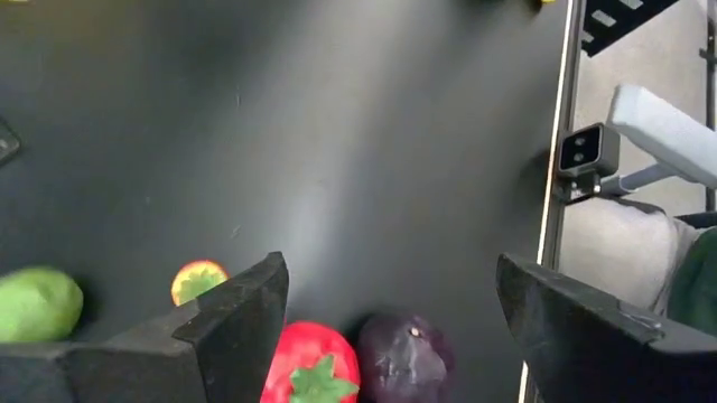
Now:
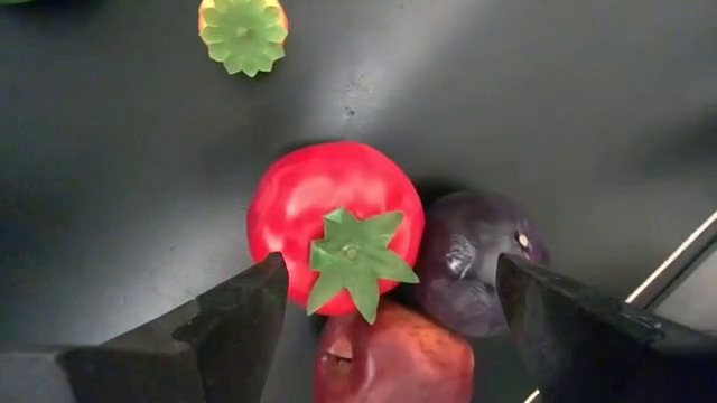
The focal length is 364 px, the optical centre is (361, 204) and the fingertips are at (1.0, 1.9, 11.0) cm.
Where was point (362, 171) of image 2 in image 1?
[300, 340]
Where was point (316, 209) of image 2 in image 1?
[283, 375]
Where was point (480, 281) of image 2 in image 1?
[401, 370]
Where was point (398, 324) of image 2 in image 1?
out of view
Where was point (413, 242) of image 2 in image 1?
[352, 364]
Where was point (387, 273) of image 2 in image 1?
[340, 393]
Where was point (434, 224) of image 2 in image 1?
[361, 347]
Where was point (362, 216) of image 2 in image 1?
[310, 367]
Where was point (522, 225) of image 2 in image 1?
[414, 321]
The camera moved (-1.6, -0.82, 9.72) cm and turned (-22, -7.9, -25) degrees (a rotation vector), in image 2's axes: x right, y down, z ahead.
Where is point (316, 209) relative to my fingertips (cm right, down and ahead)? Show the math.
In image 1: (283, 375)
Lens distortion: small, but the parallax is too slight for a reliable depth
Estimated depth ≈ 11.9 cm
Right of the camera = (x - centre x) * depth / focal length = (316 - 361) * 11.9 / 364 = -1.5 cm
Down from the camera = (y - centre y) * depth / focal length = (209 - 204) * 11.9 / 364 = 0.2 cm
From the fingertips = (right, down, depth) - fingertips = (-1.5, 0.2, 11.9) - (1.0, 1.9, 11.0) = (-2.5, -1.7, 0.9) cm
Would the fingertips close on that exact spot? maybe
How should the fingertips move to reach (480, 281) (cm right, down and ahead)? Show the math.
In image 1: (401, 370)
Lens distortion: small
Corrected for the turn = (401, 370) rotated by (22, 7.9, 25) degrees = (406, 236)
Shift in x = 406 - 480 = -74 px
Pixels from centre = 406 - 361 = 45 px
Depth = (focal length * move right - pixels from centre * move ahead) / shift = (364 * (-1.6) - 45 * 9.72) / (-74) = (-582.4 - 437.4) / (-74) = -1019.8 / (-74) = 13.8 cm
Right of the camera = (x - centre x) * depth / focal length = (480 - 361) * 13.8 / 364 = 4.5 cm
Down from the camera = (y - centre y) * depth / focal length = (281 - 204) * 13.8 / 364 = 2.9 cm
From the fingertips = (right, down, depth) - fingertips = (4.5, 2.9, 13.8) - (1.0, 1.9, 11.0) = (3.5, 1.0, 2.8) cm
Would the fingertips close on that exact spot? no
